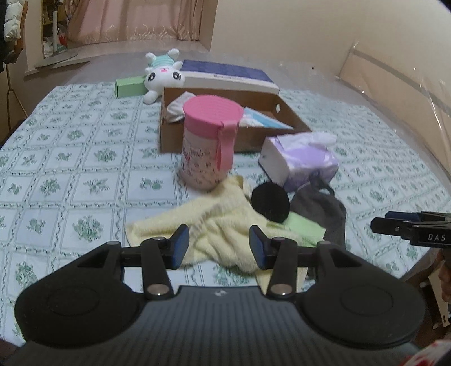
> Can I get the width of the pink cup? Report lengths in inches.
3.1 inches
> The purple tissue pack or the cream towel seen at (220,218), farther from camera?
the purple tissue pack
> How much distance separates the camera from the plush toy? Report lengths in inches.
21.7 inches
